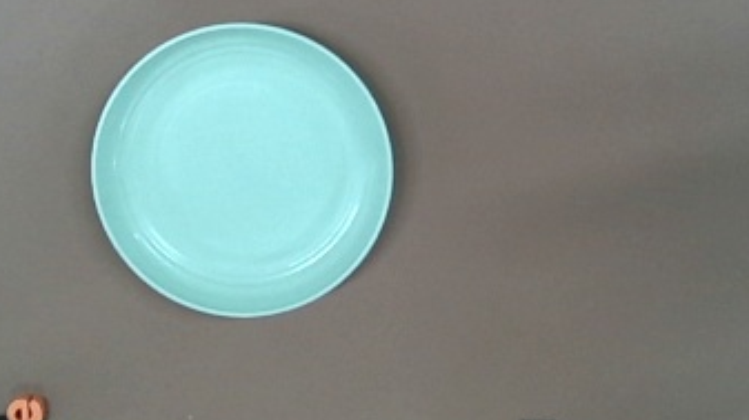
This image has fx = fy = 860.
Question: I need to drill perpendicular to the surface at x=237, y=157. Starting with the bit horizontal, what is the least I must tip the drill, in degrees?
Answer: 89 degrees

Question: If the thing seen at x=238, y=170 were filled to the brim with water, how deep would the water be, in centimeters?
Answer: 1.5 cm

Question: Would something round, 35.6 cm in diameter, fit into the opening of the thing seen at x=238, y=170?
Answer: No

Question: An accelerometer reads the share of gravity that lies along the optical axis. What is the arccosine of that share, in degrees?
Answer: 15 degrees

